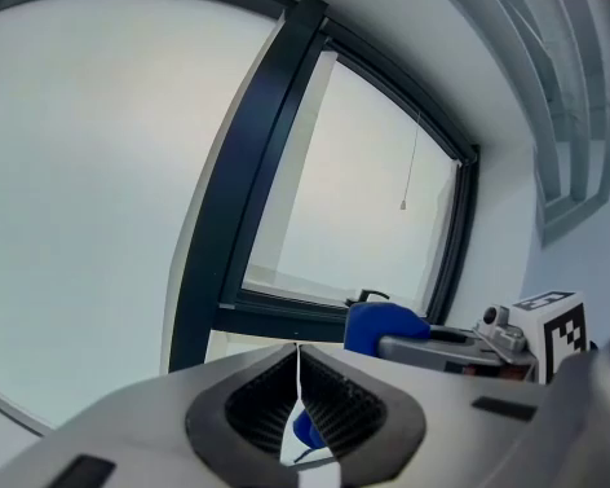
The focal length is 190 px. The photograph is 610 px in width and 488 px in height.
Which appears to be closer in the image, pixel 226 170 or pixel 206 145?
pixel 226 170

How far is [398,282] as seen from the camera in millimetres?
700

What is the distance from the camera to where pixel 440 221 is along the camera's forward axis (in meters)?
0.769

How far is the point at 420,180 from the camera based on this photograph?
27.17 inches

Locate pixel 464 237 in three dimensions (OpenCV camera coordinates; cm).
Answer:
(68.7, -2.9, 71.4)

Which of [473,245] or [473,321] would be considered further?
[473,245]

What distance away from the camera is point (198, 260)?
0.329m

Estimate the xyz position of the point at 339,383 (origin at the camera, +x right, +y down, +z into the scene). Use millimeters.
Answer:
(15, 59, 71)

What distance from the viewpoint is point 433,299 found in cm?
73.5

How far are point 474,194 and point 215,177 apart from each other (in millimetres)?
1003

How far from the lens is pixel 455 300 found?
2.271 feet

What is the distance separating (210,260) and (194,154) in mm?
243

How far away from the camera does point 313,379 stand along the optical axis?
8.8cm

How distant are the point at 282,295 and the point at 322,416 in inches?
15.83

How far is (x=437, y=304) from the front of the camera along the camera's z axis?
0.715m

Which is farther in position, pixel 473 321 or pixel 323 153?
pixel 473 321

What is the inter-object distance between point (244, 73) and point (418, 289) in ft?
3.138
